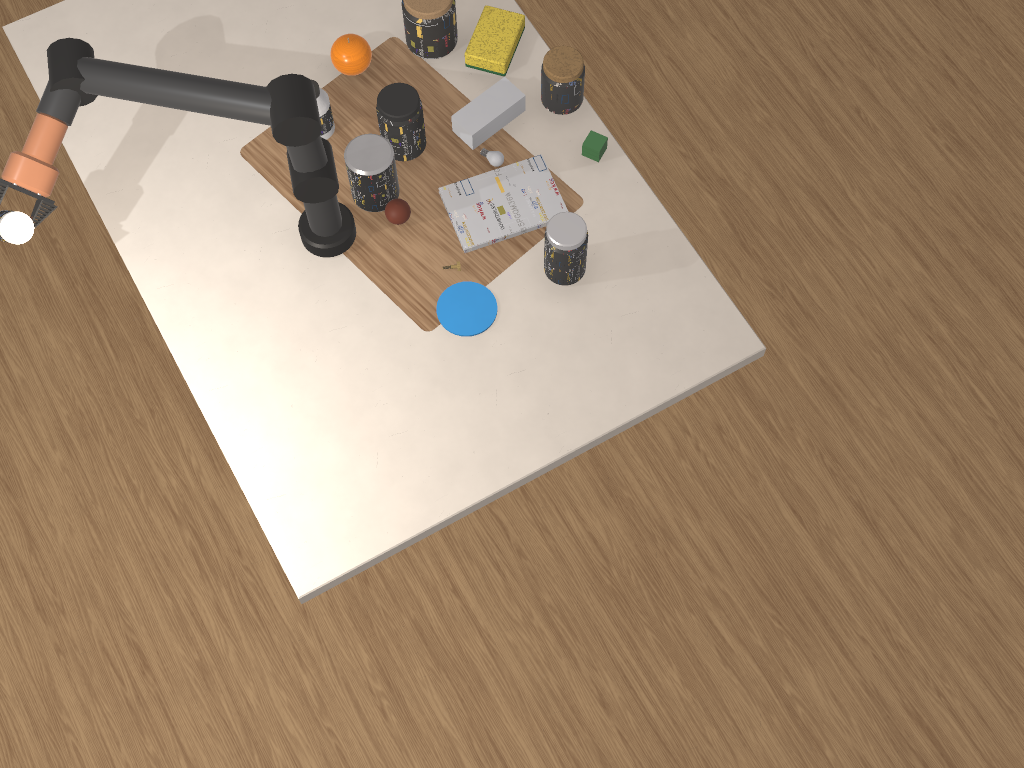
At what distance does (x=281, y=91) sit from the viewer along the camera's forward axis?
1810 mm

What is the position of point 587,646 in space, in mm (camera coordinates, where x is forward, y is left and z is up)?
(2746, -149, -520)

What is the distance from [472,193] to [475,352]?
0.268m

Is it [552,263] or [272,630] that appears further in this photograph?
[272,630]

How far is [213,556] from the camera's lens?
283.2 centimetres

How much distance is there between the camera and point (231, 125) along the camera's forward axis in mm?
2211

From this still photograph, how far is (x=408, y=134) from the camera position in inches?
83.11

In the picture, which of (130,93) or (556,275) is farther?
(556,275)

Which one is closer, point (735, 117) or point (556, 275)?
point (556, 275)

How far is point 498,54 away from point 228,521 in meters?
1.177

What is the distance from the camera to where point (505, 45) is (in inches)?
87.89

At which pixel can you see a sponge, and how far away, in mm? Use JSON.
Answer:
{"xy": [494, 40], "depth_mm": 2237}

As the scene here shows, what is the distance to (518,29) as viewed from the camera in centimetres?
224.7

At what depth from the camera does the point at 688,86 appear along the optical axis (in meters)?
3.313

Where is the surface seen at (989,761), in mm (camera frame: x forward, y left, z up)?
(2646, -911, -720)

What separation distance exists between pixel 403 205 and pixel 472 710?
1086mm

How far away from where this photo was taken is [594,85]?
331.7 cm

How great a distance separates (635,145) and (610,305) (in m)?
1.263
